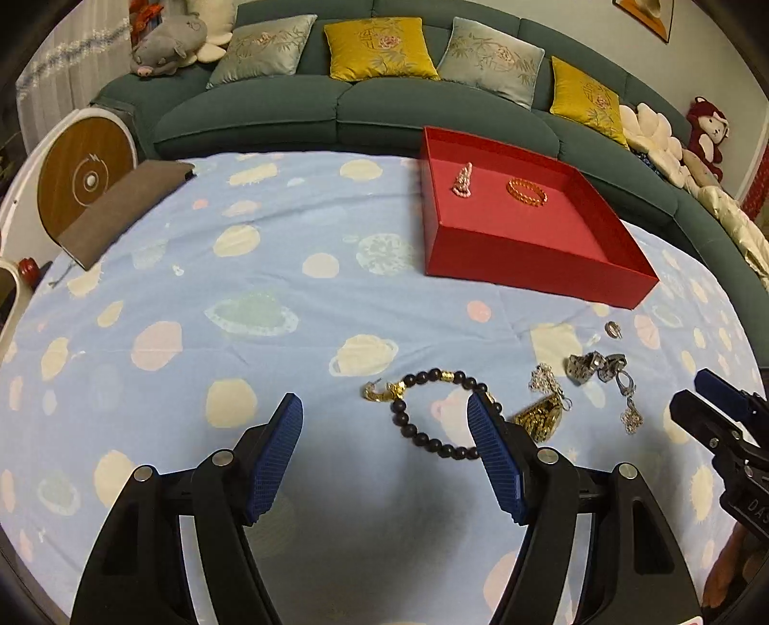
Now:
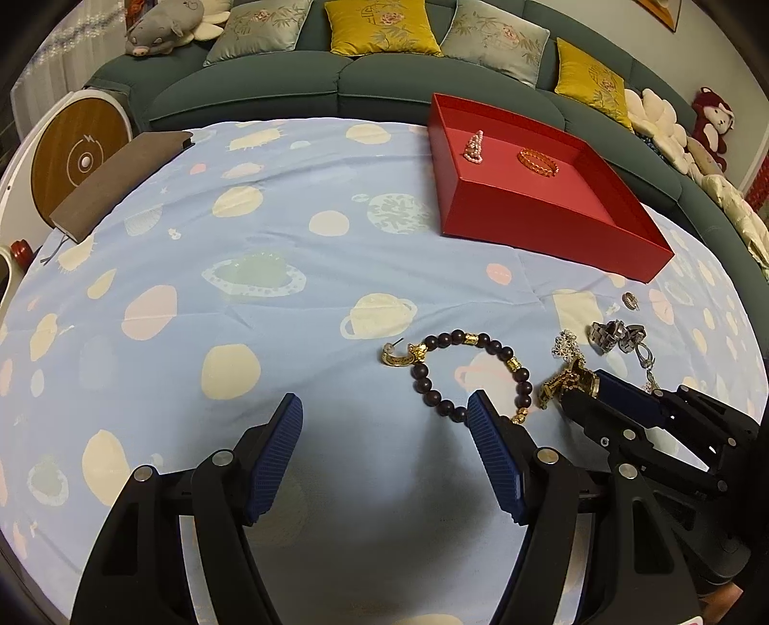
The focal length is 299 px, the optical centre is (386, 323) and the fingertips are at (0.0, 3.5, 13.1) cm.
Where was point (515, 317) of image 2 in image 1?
[492, 354]
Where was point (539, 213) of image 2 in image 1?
[521, 251]
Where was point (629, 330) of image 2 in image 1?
[609, 360]
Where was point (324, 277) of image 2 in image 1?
[315, 318]
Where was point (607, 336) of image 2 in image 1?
[583, 368]
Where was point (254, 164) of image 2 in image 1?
[252, 202]
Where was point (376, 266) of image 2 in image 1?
[362, 308]
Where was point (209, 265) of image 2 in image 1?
[211, 304]
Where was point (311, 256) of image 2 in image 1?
[304, 298]
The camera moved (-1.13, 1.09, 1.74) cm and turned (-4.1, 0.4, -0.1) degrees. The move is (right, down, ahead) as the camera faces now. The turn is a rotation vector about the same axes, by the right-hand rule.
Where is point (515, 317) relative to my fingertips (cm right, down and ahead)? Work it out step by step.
Match in image 1: (492, 354)
Lens distortion: too large to triangulate
Estimated depth ≈ 17.6 cm
Right of the camera ≈ 8.2 cm
Down from the camera ≈ -0.4 cm
Offset = (right, down, depth) − fingertips = (8.2, -0.4, 17.6) − (0.0, 3.5, 13.1) = (8.2, -3.9, 4.5) cm
Would the fingertips close on that exact spot? no
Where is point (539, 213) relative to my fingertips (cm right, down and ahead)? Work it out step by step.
Match in image 1: (521, 251)
Lens distortion: too large to triangulate
Estimated depth ≈ 17.8 cm
Right of the camera ≈ 10.7 cm
Down from the camera ≈ -7.6 cm
Offset = (right, down, depth) − fingertips = (10.7, -7.6, 17.8) − (0.0, 3.5, 13.1) = (10.7, -11.1, 4.7) cm
Would the fingertips close on that exact spot? no
